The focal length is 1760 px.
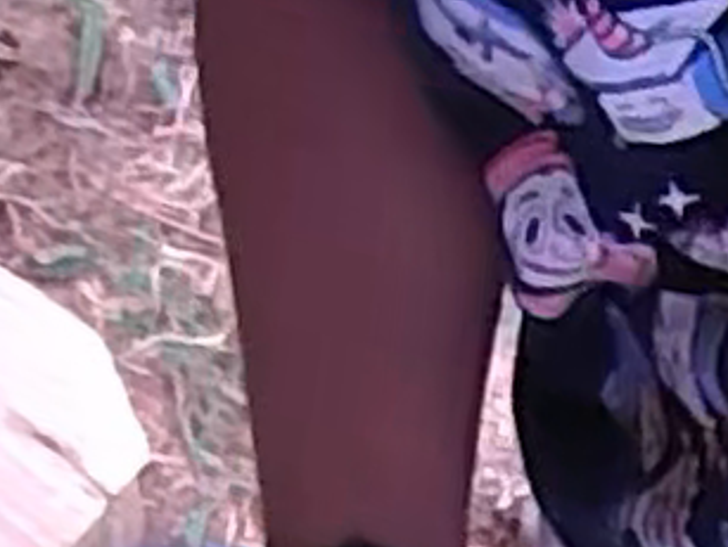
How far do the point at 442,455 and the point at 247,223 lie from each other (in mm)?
90

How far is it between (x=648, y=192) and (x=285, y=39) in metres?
0.215

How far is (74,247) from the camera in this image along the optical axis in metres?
1.465

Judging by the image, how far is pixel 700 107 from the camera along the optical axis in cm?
29.4

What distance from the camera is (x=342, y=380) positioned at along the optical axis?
1.589ft

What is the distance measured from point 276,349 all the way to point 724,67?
23.5cm

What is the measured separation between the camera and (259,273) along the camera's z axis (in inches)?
20.05

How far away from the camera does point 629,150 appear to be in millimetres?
305

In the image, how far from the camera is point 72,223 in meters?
1.474

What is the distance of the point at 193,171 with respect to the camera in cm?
151.3

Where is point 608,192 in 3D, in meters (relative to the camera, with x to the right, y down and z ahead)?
(0.043, -0.015, 0.319)

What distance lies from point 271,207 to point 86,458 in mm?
757

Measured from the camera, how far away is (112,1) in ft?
5.152

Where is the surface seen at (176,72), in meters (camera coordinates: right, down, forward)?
(-0.168, -0.181, 1.577)

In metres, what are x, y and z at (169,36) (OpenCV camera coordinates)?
(-0.176, -0.215, 1.582)

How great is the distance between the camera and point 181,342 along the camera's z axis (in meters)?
1.459
